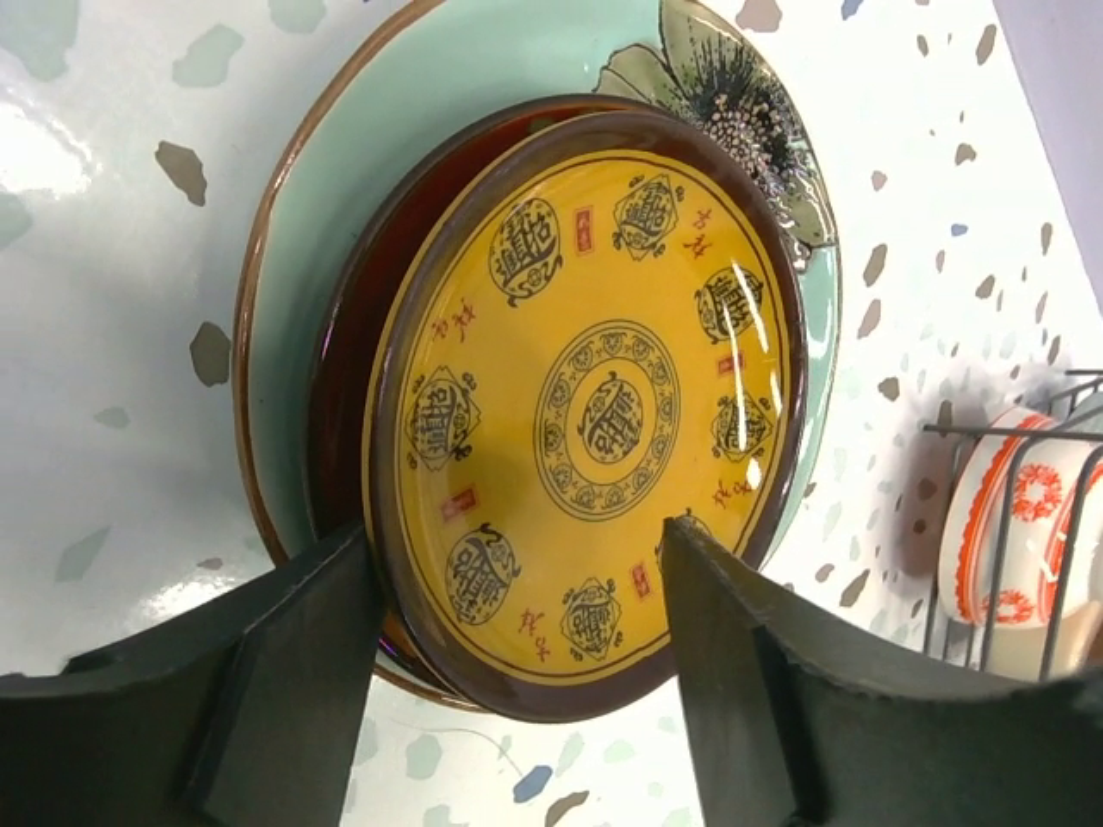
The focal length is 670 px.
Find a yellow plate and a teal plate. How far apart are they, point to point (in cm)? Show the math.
Yellow plate: at (597, 414), depth ~ 17.5 cm
Teal plate: at (381, 121), depth ~ 13.7 cm
Difference in the image plane ~ 7.5 cm
Depth difference = 17.5 - 13.7 = 3.8 cm
Distance = sqrt(difference in the image plane**2 + depth difference**2) = sqrt(7.5**2 + 3.8**2) = 8.4 cm
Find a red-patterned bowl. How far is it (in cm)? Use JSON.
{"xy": [1029, 538], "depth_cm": 29.0}
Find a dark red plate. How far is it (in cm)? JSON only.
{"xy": [354, 345], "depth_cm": 12.7}
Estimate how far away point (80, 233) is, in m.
0.129
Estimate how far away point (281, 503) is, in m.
0.135
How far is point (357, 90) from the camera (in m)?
0.131
